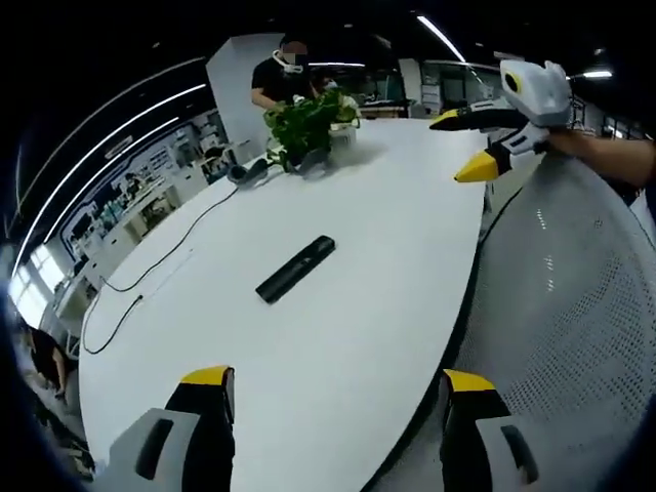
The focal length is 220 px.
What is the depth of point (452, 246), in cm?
31.2
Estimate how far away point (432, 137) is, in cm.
77.2
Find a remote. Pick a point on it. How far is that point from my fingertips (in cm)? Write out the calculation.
Where the fingertips would meet: pixel (336, 349), depth ≈ 12.4 cm
Remote: pixel (295, 269), depth ≈ 32.5 cm
Ahead = object depth − fingertip depth = 32.5 − 12.4 = 20.1 cm
Right of the fingertips ≈ -6.6 cm
Down from the fingertips ≈ -4.6 cm
Distance = √(ahead² + right² + down²) = √(20.1² + (-6.6)² + (-4.6)²) = 21.7 cm
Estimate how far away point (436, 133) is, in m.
0.827
